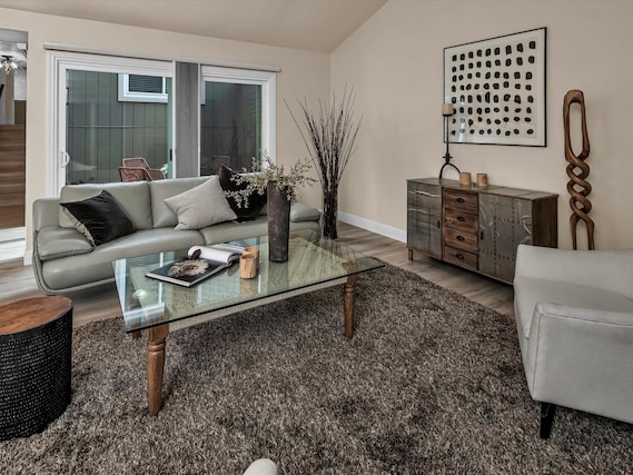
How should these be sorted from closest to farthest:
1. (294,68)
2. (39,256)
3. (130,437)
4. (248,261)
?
(130,437) → (248,261) → (39,256) → (294,68)

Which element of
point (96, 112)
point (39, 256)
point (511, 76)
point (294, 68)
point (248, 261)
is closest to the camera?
point (248, 261)

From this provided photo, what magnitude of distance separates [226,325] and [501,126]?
301 cm

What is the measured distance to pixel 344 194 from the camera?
20.1 feet

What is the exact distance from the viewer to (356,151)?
5.73 m

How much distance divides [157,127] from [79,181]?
108 centimetres

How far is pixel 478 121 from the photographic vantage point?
13.0 ft

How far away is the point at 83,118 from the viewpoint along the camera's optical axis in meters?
4.43

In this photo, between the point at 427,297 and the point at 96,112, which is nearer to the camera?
the point at 427,297

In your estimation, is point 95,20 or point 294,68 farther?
point 294,68

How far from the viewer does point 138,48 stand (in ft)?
14.7

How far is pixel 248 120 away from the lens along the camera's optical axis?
18.1 feet

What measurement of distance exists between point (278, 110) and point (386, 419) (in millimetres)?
4594

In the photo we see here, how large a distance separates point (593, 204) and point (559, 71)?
43.4 inches

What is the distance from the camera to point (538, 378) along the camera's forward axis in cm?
160

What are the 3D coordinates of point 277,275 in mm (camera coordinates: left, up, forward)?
(226, -220, 2375)

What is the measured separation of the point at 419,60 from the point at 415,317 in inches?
122

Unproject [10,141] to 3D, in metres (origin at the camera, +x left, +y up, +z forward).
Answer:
(6.12, 1.92, 8.16)

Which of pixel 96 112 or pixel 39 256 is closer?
pixel 39 256

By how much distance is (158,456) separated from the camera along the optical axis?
1.57m

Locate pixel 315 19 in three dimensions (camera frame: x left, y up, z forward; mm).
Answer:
(13, 2658, 4972)

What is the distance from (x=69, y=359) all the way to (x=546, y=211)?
3.34 meters

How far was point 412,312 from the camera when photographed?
290 centimetres
